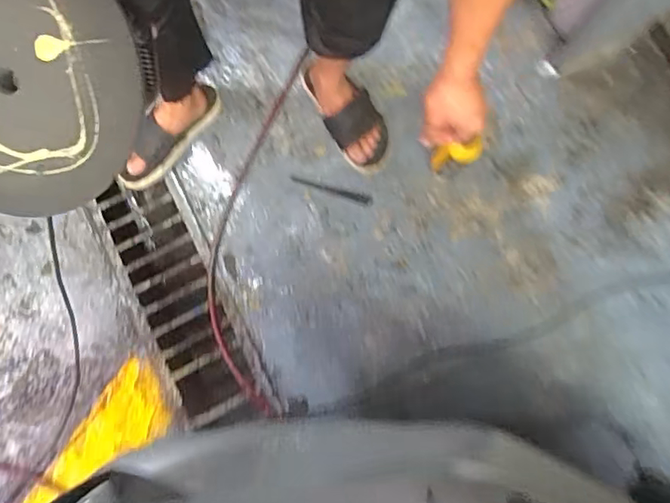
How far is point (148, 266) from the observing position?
1.147 m

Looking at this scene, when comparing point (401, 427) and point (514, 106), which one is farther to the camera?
point (514, 106)

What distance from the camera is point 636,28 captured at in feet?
3.696

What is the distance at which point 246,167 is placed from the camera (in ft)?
3.822

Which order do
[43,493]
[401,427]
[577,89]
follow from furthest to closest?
[577,89] > [43,493] > [401,427]

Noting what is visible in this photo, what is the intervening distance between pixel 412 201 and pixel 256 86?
426 millimetres

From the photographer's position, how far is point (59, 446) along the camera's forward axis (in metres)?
1.087

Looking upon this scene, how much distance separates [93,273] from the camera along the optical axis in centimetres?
114.0

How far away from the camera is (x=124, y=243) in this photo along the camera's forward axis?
3.774 ft

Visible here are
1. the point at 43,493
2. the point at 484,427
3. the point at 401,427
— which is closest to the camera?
the point at 484,427

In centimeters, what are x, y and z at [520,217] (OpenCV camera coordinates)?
(38.3, -7.2, 115.4)

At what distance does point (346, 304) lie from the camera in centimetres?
113.3

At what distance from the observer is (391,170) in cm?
114.8

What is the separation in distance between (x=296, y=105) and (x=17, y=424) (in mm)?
868

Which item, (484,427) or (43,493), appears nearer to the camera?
(484,427)

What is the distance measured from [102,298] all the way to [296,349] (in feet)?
1.384

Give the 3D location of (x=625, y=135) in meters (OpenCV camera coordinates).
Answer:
(0.622, -0.251, 1.197)

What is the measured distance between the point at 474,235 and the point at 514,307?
16.2cm

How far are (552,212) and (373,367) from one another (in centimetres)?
49.3

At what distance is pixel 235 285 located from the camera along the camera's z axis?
113.7 cm

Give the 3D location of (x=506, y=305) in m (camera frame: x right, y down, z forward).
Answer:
(0.341, 0.106, 1.120)

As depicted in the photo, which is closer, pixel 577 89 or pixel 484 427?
pixel 484 427

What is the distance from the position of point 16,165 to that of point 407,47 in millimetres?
1011
